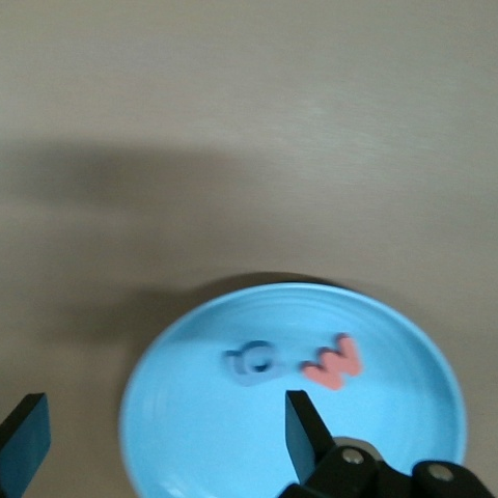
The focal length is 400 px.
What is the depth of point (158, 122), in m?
0.22
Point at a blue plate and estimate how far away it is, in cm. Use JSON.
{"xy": [202, 436], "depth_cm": 25.8}
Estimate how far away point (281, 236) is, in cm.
23.2
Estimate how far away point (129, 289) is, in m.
0.25
